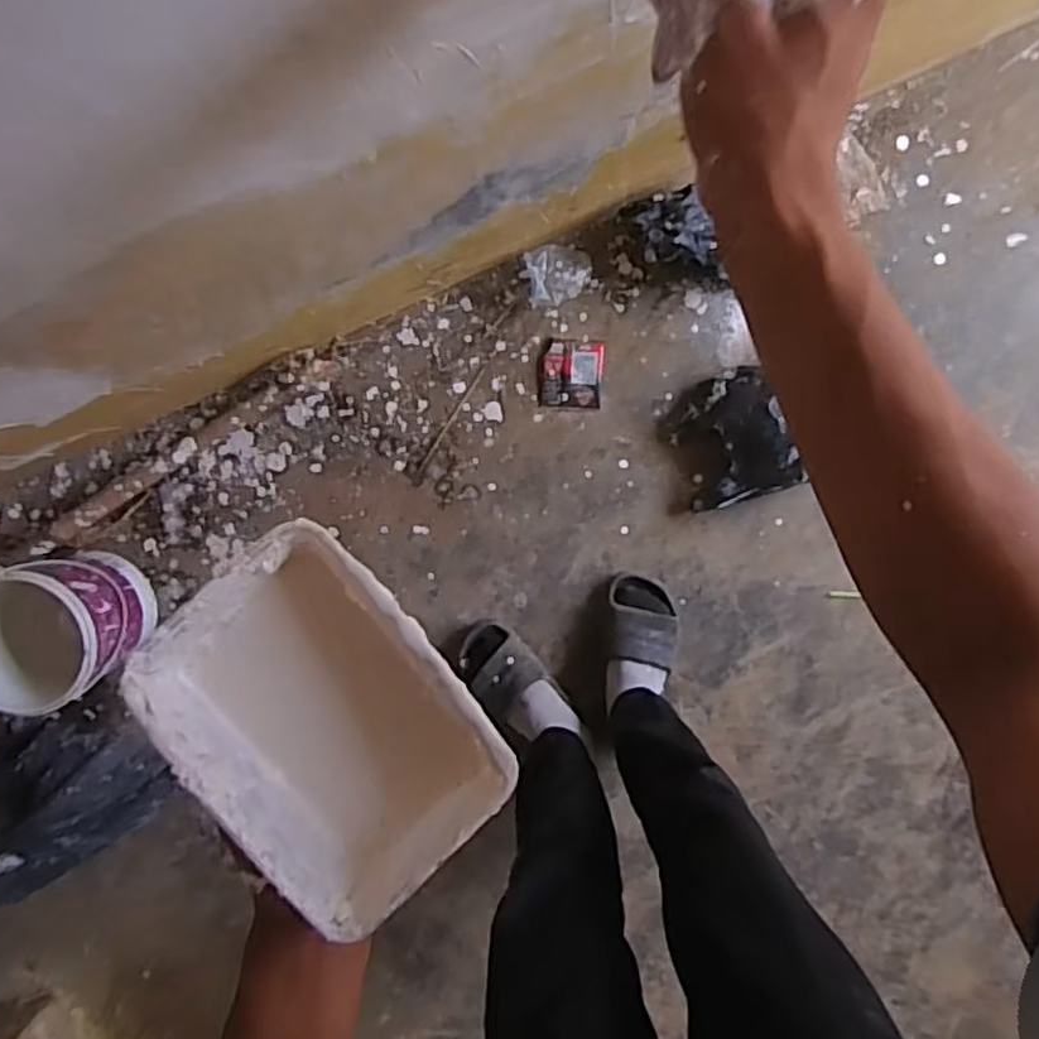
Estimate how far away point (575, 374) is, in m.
1.137
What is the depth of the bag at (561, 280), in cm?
108.6
